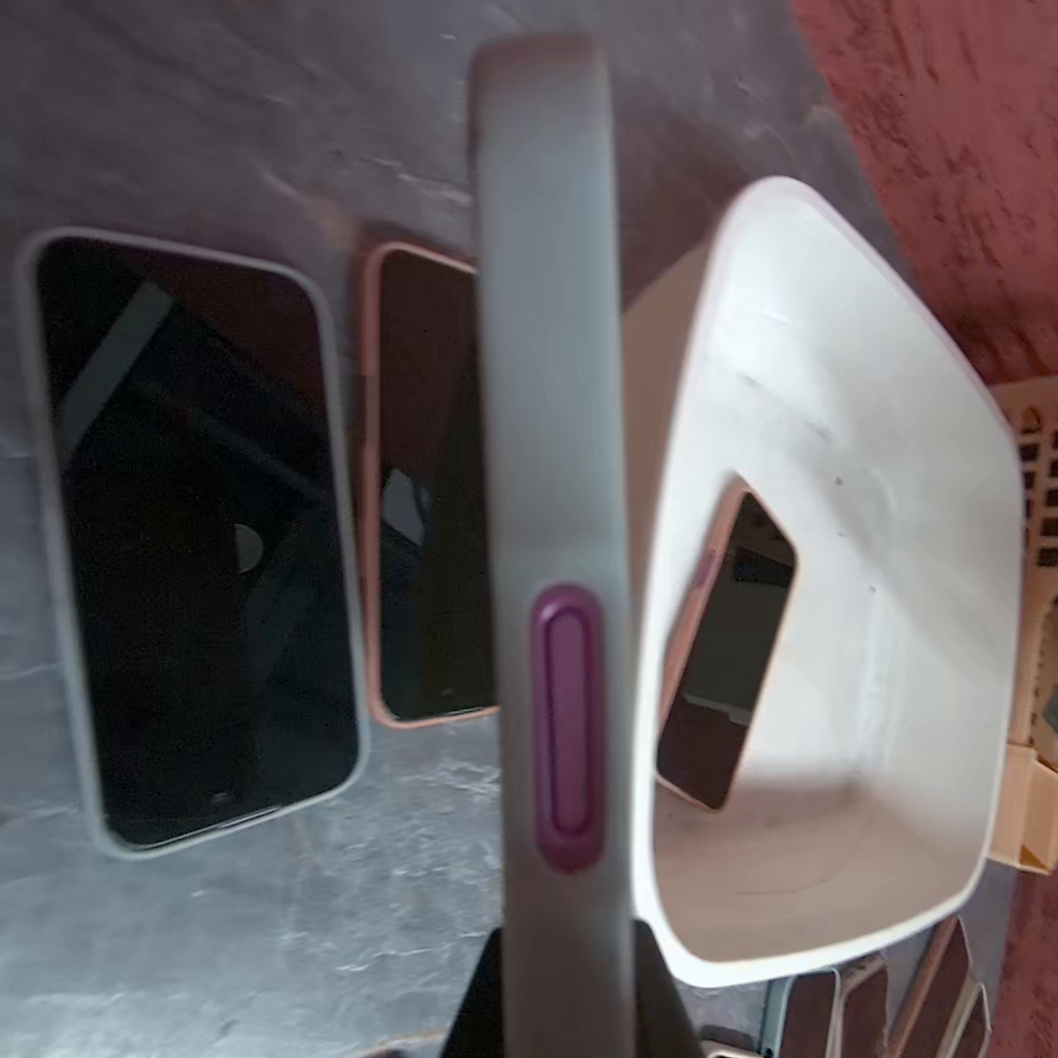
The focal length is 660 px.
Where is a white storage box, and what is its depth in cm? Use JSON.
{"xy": [803, 384], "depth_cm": 38.1}
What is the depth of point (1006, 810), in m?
0.420
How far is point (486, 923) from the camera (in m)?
0.256
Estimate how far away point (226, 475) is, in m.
0.185
